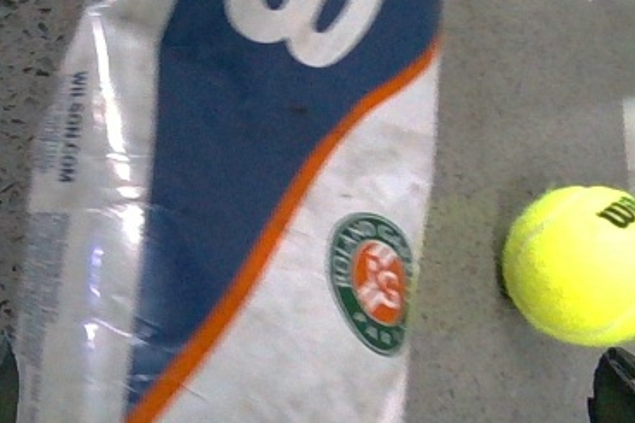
Query: Tool tip moves 4 cm along its heading. Still short of the can afterwards? (Y/N)
Result: N
Query: Please report the left/right offset of the can from the gripper. (in cm)
Result: left 0.9
